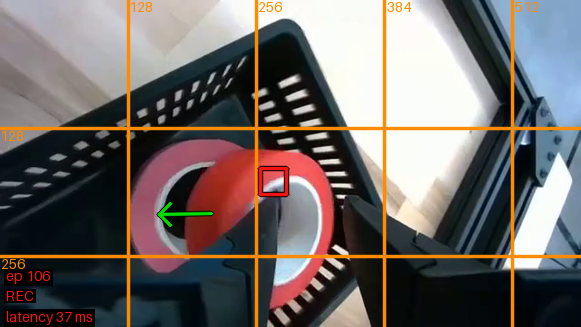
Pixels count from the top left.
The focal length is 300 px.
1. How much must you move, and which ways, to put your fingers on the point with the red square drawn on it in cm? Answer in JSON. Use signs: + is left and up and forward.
{"left_cm": 1.6, "up_cm": 1.0, "forward_cm": 0.5}
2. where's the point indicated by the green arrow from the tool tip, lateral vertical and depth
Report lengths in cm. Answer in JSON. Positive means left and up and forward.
{"left_cm": 6.2, "up_cm": -0.4, "forward_cm": 0.6}
